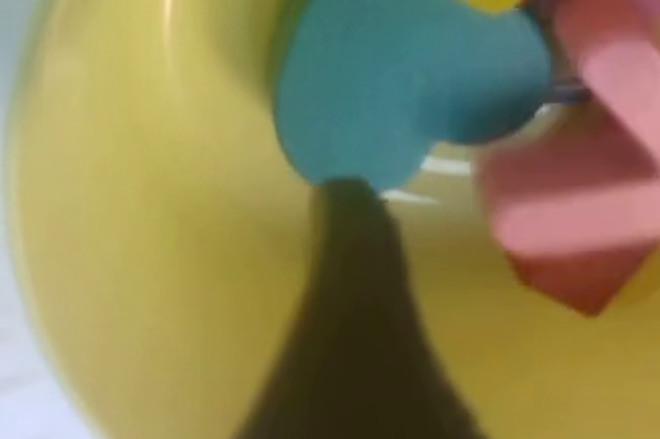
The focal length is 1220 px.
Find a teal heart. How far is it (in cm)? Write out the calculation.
Pixel: (395, 69)
Edge pixels: (287, 48), (511, 131)
Apparent span = √((511 - 287)² + (131 - 48)²) = 239 px
Real span ≈ 3.3 cm
Depth = focal length · real span / apparent span = 1220 · 3.3 / 239 = 16.8 cm
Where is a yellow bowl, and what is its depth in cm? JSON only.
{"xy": [162, 227], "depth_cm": 17.0}
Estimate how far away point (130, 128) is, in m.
0.17
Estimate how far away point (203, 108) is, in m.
0.17
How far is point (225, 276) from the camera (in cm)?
17.5
